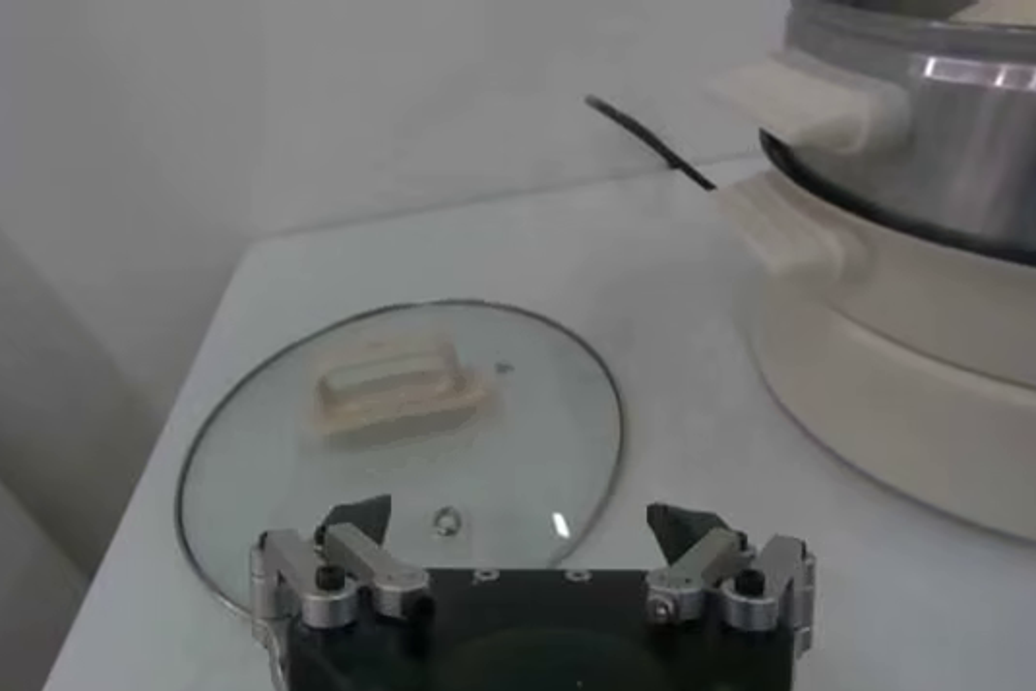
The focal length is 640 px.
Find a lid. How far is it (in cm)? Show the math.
Location: (403, 436)
Opposite edges: (177, 482), (620, 412)
Span in the image = sqrt((620 - 177)^2 + (482 - 412)^2) = 448 px
Physical span: about 28.0 cm
Distance from the camera = focal length * physical span / span in the image = 640 * 28.0 / 448 = 40.0 cm
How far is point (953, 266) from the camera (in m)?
0.242
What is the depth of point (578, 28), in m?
0.568
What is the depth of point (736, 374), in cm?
40.9
